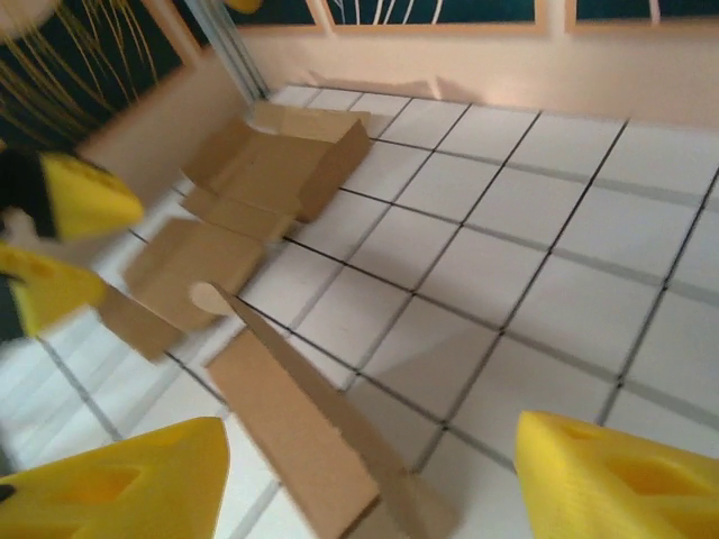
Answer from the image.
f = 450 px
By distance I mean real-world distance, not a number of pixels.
The estimated distance from the spot at column 149, row 409 to the spot at column 216, row 29 is 67cm.
Seen from the camera, the spot at column 396, row 37 lies at a depth of 61cm.
The scene depth at the spot at column 216, row 29 is 80cm.
Looking at the spot at column 535, row 249 and the spot at column 256, row 303, the camera sits closer to the spot at column 535, row 249.
Weighing the spot at column 149, row 409 against the spot at column 169, row 108 for camera distance, the nearer is the spot at column 149, row 409.
